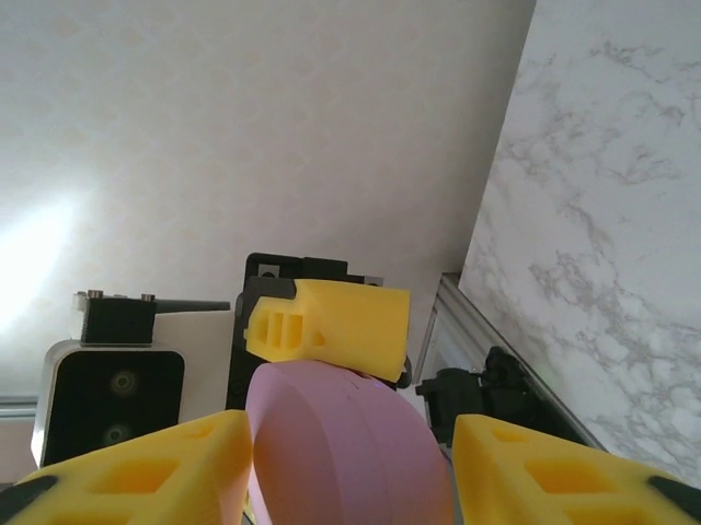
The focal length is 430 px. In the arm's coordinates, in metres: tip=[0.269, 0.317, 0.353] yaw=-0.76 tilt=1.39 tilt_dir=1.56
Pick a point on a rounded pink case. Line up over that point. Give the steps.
Rounded pink case: pixel (342, 454)
Going straight down, the gripper lands at: (352, 429)
Offset right in the image ≈ 0.015 m (measured in the arm's xy plane; from this camera angle, the point appears left of the landing spot)
Offset up in the image ≈ -0.004 m
Image right, in the arm's axes = (cos(yaw), sin(yaw)) = (cos(-0.76), sin(-0.76)) = (0.725, -0.689)
Image up, in the arm's axes = (-sin(yaw), cos(yaw)) = (0.689, 0.725)
Move = offset right × image right + offset up × image up = 0.015 × (0.725, -0.689) + (-0.004) × (0.689, 0.725) = (0.008, -0.013) m
New position = tip + move = (0.269, 0.317) + (0.008, -0.013) = (0.277, 0.304) m
Length of the move = √(0.008² + (-0.013)²) = 0.015 m
Already lined up (within 0.02 m)? 0.015 < 0.02, so yes
